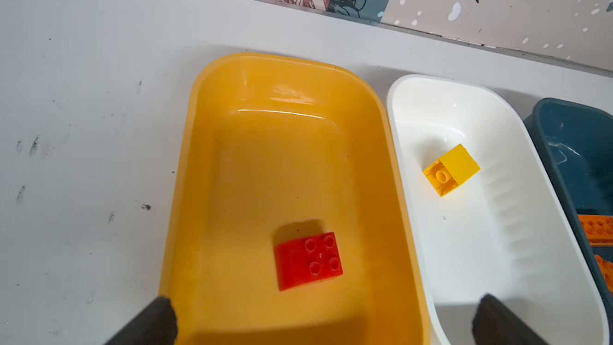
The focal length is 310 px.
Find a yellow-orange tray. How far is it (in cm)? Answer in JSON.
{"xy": [217, 111], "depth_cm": 28.2}
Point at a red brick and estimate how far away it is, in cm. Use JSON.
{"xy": [309, 260], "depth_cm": 23.9}
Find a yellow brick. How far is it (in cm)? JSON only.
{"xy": [452, 168], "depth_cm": 31.0}
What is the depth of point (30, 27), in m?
0.288
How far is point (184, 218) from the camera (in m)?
0.201
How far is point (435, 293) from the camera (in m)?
0.276
